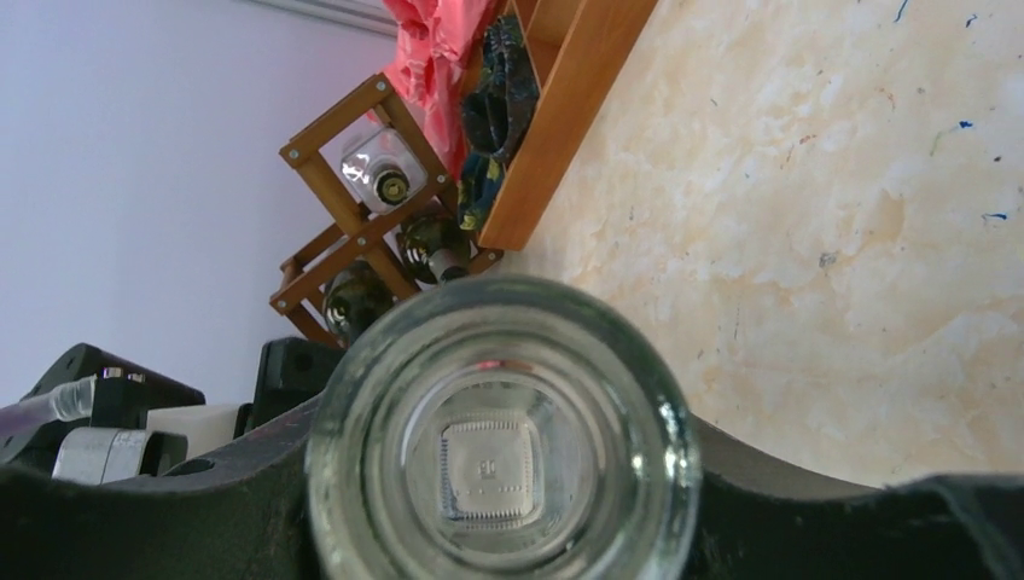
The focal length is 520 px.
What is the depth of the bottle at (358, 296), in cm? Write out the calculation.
Real size ≈ 7.4 cm
Opposite edges: (327, 325), (379, 277)
Apparent size = sqrt((379 - 327)^2 + (325 - 277)^2) = 71 px
Distance = focal length * real size / apparent size = 520 * 7.4 / 71 = 54.2 cm
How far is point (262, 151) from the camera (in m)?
0.79
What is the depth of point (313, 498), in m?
0.07
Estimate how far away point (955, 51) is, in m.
0.18
